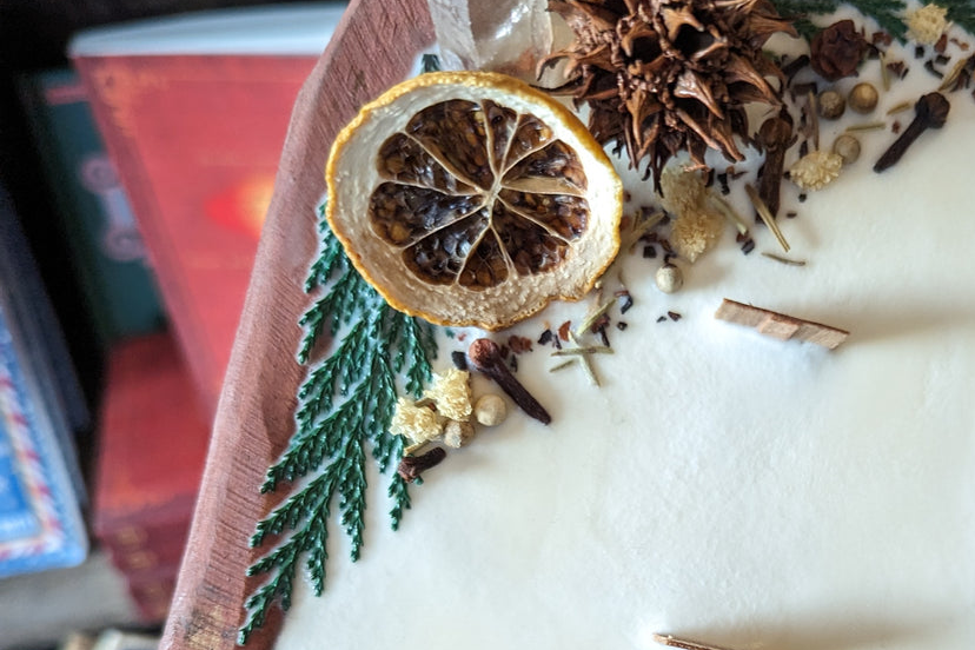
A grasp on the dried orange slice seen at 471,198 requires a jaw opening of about 4.5 centimetres.
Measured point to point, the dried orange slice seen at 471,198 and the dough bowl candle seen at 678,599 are 7.2 centimetres apart.
